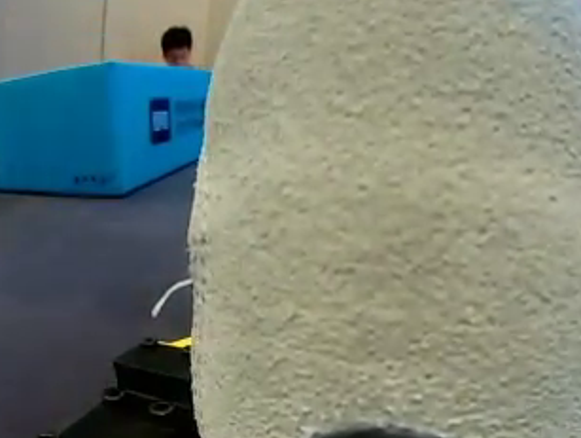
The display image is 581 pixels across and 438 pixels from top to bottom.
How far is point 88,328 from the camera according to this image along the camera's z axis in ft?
0.583

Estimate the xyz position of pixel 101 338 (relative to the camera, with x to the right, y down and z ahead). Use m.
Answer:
(-0.093, 0.057, 0.170)

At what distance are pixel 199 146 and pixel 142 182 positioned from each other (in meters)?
0.183

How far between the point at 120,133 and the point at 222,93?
1.306 feet

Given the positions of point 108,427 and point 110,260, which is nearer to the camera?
point 108,427

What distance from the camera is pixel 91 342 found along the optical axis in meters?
0.167

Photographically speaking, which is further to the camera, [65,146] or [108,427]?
[65,146]

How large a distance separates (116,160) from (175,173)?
12.5 centimetres

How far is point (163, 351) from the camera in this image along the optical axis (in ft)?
0.288

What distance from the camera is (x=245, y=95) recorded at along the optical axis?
49mm

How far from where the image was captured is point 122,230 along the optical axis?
0.315 metres

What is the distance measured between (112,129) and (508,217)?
42.5 centimetres

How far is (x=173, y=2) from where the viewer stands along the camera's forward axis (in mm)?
2322

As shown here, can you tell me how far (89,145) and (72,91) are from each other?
62 mm

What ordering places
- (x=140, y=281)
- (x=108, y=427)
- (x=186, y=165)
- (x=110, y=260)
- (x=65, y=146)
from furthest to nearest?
(x=186, y=165)
(x=65, y=146)
(x=110, y=260)
(x=140, y=281)
(x=108, y=427)

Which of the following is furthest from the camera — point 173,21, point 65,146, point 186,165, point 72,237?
point 173,21

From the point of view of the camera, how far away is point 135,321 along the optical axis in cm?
18.6

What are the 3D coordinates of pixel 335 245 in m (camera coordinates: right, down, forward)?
(0.005, 0.003, 0.043)

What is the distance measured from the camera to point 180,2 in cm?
235.1

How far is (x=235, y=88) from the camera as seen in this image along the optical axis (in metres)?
0.050

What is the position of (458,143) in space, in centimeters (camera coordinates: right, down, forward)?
(1.8, -0.8, 3.9)

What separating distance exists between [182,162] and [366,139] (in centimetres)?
54.6
